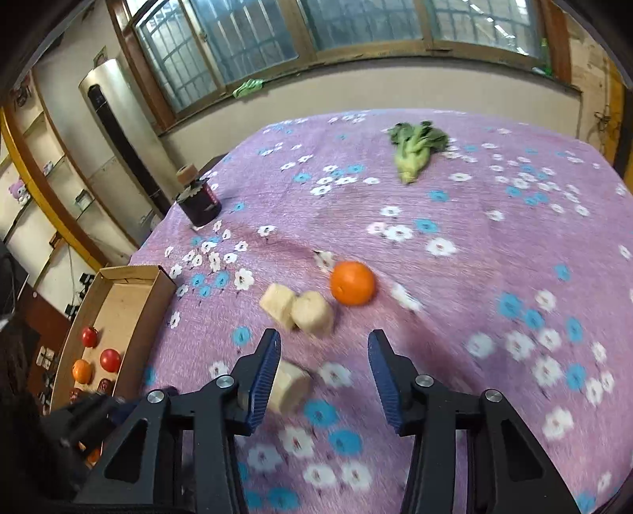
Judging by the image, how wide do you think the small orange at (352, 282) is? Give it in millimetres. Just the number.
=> 33
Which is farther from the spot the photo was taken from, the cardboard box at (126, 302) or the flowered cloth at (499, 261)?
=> cardboard box
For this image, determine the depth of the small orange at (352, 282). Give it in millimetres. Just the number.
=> 170
